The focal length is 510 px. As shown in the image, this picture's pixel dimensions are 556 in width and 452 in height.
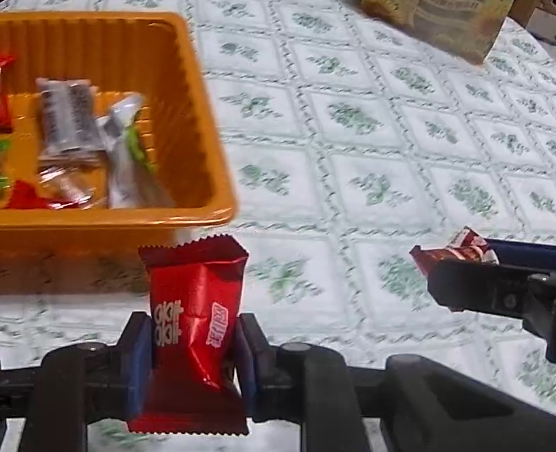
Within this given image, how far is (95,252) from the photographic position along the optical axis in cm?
30.3

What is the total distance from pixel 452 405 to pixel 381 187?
1.133 ft

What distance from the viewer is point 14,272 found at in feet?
0.916

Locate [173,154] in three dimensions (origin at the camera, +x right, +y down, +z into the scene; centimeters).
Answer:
(-7.0, -4.9, 33.8)

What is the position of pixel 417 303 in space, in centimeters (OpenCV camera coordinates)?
(10.1, 5.5, 35.3)

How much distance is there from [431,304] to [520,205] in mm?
183

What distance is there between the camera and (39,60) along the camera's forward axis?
1.173 ft

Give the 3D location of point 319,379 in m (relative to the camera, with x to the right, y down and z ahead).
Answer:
(0.008, 0.029, 0.093)

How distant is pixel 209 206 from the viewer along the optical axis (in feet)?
0.894

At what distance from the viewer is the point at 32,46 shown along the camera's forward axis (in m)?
0.348

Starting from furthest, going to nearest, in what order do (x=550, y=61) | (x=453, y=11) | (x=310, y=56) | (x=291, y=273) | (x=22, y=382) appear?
(x=550, y=61), (x=453, y=11), (x=310, y=56), (x=291, y=273), (x=22, y=382)

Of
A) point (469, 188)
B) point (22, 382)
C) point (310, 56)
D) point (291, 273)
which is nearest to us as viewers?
point (22, 382)

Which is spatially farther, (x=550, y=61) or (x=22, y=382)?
(x=550, y=61)

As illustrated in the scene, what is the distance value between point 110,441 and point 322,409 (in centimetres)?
19.5

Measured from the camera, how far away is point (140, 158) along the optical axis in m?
0.324

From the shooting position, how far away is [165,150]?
1.171 feet

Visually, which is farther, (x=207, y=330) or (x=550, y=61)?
(x=550, y=61)

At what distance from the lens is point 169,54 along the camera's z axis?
1.225 feet

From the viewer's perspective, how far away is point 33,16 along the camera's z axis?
0.336 m

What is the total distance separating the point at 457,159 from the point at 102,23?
0.346 meters

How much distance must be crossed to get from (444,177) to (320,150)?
124 mm

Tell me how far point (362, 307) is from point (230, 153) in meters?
0.156

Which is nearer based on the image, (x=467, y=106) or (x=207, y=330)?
(x=207, y=330)
